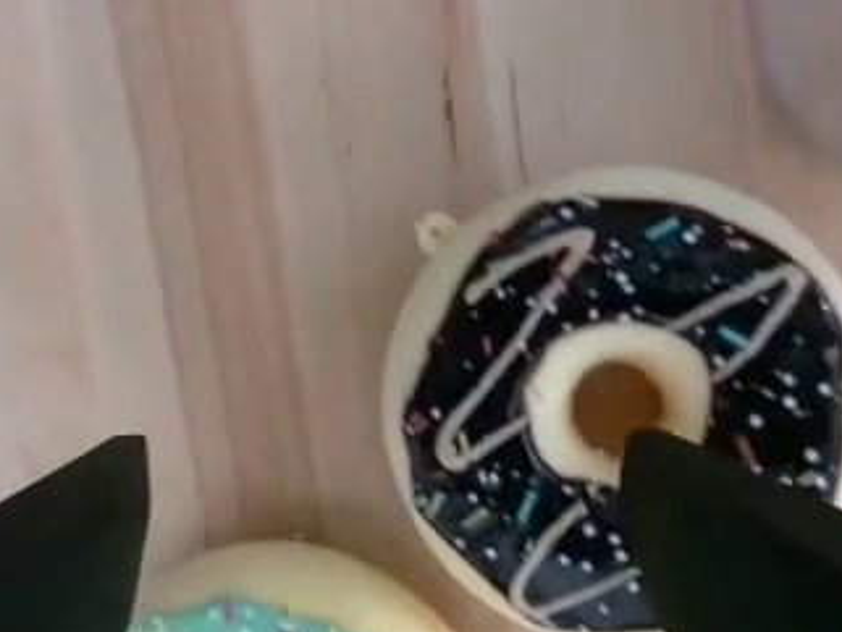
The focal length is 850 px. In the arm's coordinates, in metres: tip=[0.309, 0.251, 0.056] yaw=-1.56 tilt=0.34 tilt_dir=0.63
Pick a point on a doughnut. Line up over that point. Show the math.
Doughnut: at (630, 305)
Going straight down, the gripper lands at: (430, 430)
Offset right in the picture: about 0.031 m
Offset up in the picture: about 0.021 m
Picture right, in the arm's axes = (cos(yaw), sin(yaw)) = (cos(-1.56), sin(-1.56)) = (0.011, -1.000)
Picture up, in the arm's axes = (-sin(yaw), cos(yaw)) = (1.000, 0.011)
Move = offset right * picture right + offset up * picture up = 0.031 * (0.011, -1.000) + 0.021 * (1.000, 0.011) = (0.021, -0.031) m
Goal = tip + move = (0.309, 0.251) + (0.021, -0.031) = (0.330, 0.220) m
Length of the move = sqrt(0.021^2 + (-0.031)^2) = 0.037 m
Lined up before the move (within 0.02 m)? 0.037 >= 0.02, so no
